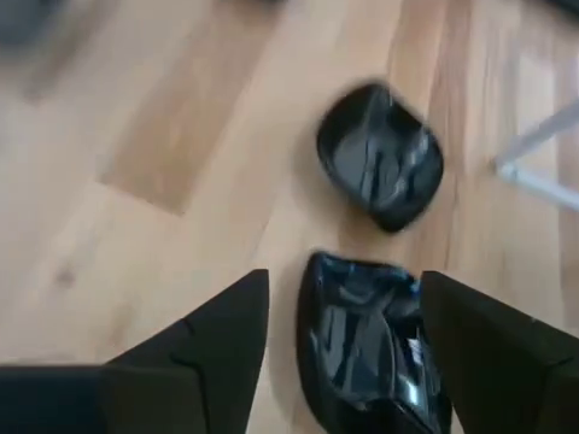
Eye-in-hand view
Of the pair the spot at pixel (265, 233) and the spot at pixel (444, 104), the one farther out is the spot at pixel (444, 104).
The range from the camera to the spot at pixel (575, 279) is 28 cm.
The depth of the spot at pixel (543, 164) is 32 cm.
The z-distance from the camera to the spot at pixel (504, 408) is 7 cm.
